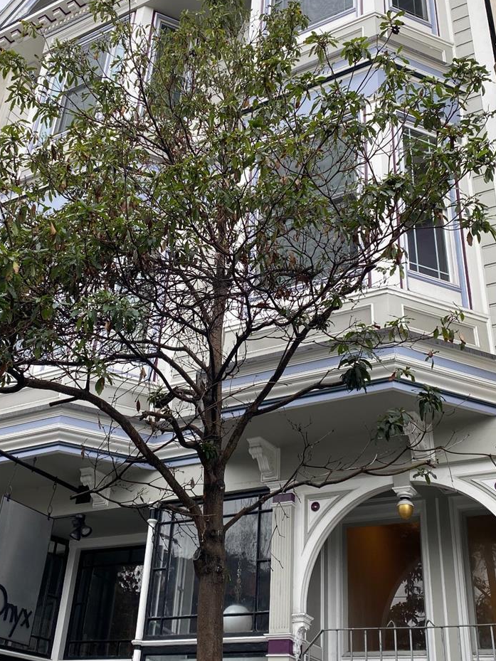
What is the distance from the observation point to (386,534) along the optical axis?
33.2 ft

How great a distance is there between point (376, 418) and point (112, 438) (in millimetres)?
3655

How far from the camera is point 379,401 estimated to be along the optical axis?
28.7 ft

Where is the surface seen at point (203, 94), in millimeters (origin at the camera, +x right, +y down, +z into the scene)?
(-458, -2410, 8447)

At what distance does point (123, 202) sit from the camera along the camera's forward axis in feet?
23.6

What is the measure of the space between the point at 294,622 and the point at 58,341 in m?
4.00

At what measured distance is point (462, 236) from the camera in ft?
31.5

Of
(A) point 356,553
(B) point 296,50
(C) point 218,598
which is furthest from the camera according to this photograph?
(A) point 356,553

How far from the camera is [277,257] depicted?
7365 mm

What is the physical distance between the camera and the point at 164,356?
7.43 metres

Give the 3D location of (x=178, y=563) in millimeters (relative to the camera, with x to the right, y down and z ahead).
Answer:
(-841, 2782, 10227)

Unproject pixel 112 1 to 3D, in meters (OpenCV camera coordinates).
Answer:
(-1.45, -3.52, 8.74)

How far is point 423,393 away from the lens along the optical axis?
7.38 m

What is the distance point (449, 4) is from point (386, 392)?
243 inches

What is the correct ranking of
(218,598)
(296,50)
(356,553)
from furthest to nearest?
(356,553) → (296,50) → (218,598)

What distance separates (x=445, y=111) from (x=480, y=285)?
7.96ft

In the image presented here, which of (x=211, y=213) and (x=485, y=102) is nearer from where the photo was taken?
(x=211, y=213)

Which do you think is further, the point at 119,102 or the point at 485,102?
the point at 485,102

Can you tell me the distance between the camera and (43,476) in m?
11.2

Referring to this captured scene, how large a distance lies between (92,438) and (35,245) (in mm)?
4296

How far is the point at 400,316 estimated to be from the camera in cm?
885

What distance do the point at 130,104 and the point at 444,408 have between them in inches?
206

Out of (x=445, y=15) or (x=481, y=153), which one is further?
(x=445, y=15)
